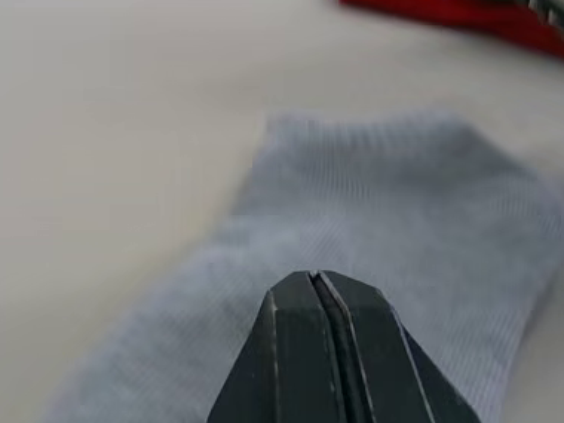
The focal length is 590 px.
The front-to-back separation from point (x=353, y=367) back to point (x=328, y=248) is 83 millimeters.
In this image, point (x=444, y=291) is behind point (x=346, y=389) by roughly 80 millimeters.
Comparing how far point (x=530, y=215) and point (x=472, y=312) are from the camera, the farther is point (x=530, y=215).
